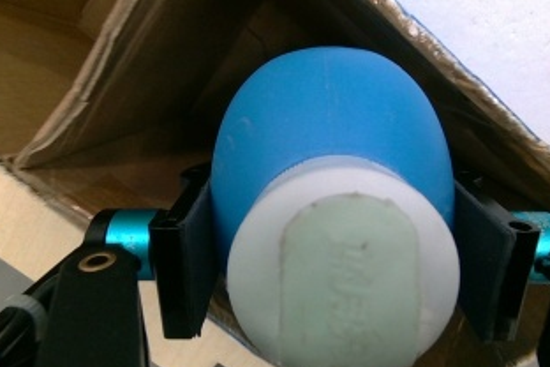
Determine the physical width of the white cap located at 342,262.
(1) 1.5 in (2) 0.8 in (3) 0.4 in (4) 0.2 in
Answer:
(1) 1.5 in
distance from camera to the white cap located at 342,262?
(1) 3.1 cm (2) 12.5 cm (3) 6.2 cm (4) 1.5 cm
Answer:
(3) 6.2 cm
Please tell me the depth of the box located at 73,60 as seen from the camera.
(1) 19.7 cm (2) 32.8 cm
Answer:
(1) 19.7 cm
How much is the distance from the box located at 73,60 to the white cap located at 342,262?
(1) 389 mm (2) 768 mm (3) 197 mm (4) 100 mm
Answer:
(3) 197 mm
